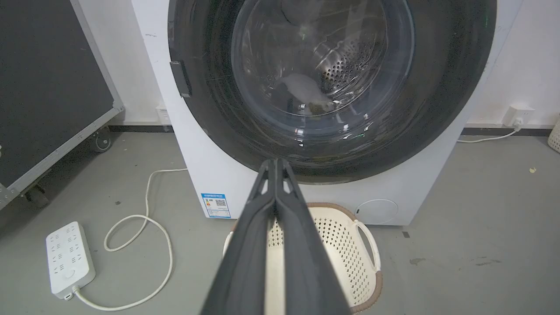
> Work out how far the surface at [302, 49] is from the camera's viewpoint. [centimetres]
Roughly 39.2 centimetres from the viewpoint.
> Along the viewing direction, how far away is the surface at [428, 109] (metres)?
About 0.351 metres.
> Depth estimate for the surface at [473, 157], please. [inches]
About 34.8 inches.
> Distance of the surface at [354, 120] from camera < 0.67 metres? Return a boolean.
True
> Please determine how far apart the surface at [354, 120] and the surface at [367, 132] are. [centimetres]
Estimated: 4.4 centimetres.
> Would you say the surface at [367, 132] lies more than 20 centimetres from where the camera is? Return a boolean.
True
